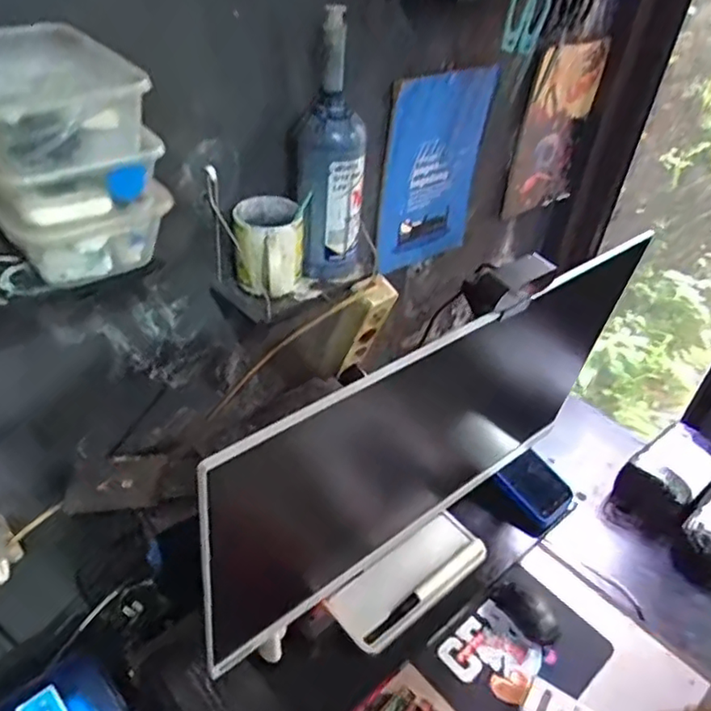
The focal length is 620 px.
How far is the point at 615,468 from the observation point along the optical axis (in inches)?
51.16

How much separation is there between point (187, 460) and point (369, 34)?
56.4cm

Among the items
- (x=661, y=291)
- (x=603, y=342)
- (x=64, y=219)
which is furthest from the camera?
(x=661, y=291)

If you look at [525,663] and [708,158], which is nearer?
[525,663]

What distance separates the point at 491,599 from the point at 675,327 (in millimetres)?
2084

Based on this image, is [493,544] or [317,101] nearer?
[317,101]

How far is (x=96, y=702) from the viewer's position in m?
0.546

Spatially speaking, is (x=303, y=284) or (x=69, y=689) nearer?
(x=69, y=689)

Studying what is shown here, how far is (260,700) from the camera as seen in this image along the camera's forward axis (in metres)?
0.622

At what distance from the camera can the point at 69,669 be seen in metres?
0.560

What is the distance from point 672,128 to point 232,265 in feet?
4.772

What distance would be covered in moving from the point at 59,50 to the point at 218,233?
0.998ft

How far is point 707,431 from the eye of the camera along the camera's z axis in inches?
47.31

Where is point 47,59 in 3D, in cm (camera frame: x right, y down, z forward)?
(-22.1, -21.3, 44.2)

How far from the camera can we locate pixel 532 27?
0.793 metres

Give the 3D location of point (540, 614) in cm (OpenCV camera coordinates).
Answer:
(26.0, 36.5, 86.8)

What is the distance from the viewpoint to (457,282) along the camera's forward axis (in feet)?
3.778

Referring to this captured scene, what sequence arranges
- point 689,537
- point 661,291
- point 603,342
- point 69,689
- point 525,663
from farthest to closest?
point 661,291 > point 603,342 > point 689,537 > point 525,663 > point 69,689

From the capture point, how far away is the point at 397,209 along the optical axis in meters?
0.962

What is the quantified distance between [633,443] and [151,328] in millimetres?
1053

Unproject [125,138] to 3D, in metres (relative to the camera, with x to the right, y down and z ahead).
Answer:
(-0.167, -0.158, 0.448)

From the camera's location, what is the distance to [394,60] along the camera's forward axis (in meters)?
0.792

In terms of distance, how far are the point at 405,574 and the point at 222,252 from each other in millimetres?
461
